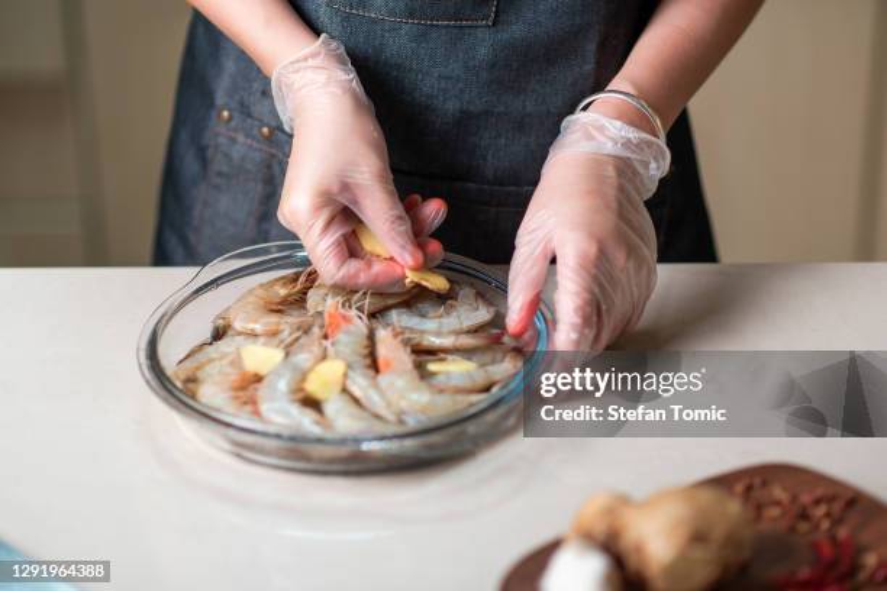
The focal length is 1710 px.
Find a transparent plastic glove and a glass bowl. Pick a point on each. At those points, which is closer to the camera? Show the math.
Transparent plastic glove: pixel (339, 171), depth ≈ 107.9 cm
Glass bowl: pixel (300, 446), depth ≈ 92.0 cm
Compare the depths: 92.0 < 107.9
Answer: glass bowl
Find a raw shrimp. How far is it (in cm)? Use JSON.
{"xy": [355, 358], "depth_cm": 98.4}
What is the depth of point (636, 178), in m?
1.120
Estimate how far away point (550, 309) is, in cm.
105.6
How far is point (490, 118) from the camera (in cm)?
121.9
